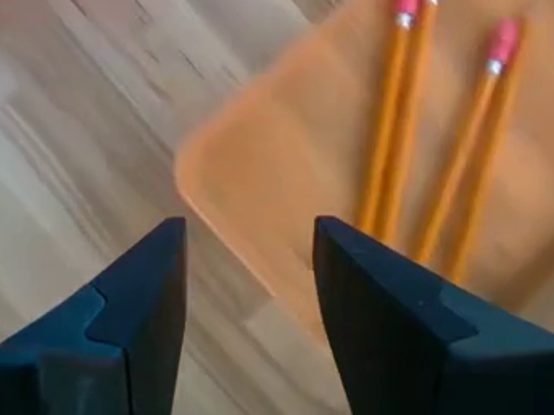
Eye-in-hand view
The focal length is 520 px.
You're trying to reach the orange bin at (522,166). Move left or right?
Options: right | left
Answer: right
Going 7 centimetres along the direction the fingers point: short of the orange bin at (522,166) still?
Options: Yes | No
Answer: Yes
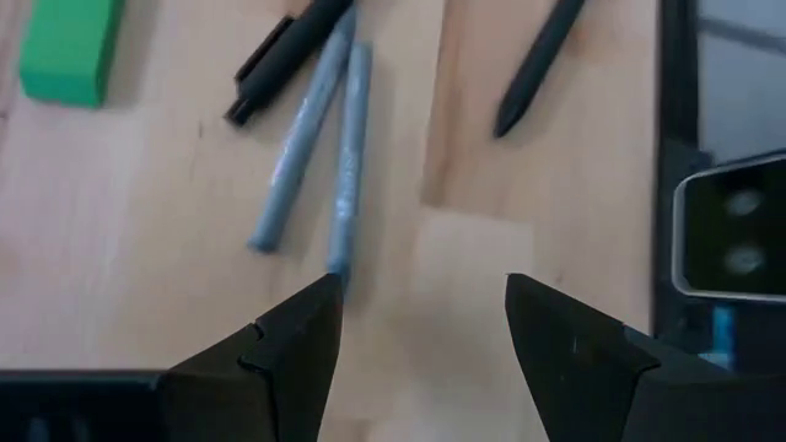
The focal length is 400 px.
You're trying to reach the green eraser at (73,50). Move left or right?
Options: right | left
Answer: left
Going 2 centimetres along the direction the fingers point: short of the black pen at (289,55) still?
Options: Yes | No
Answer: Yes
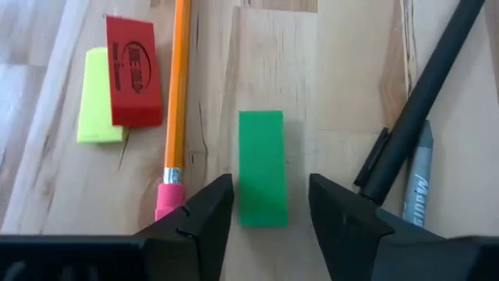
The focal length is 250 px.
You're trying to reach the red eraser at (132,70). Move left or right?
Options: right | left
Answer: left
Going 2.9 centimetres along the direction the fingers point: short of the red eraser at (132,70) still?
Options: No | Yes
Answer: No
